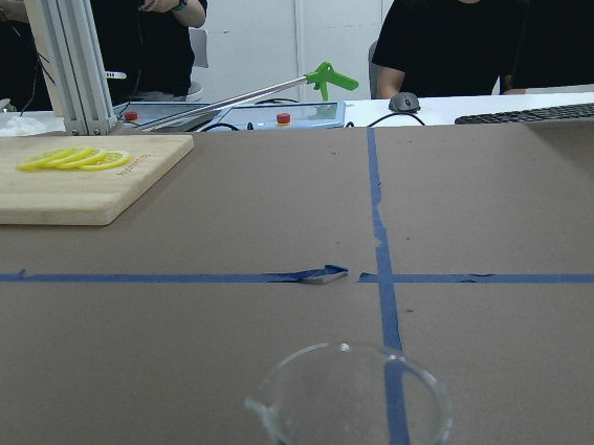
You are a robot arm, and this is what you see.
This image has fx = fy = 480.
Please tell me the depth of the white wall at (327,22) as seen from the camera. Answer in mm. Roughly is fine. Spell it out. two thousand four hundred six millimetres
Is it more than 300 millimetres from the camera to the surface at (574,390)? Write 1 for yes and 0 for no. 0
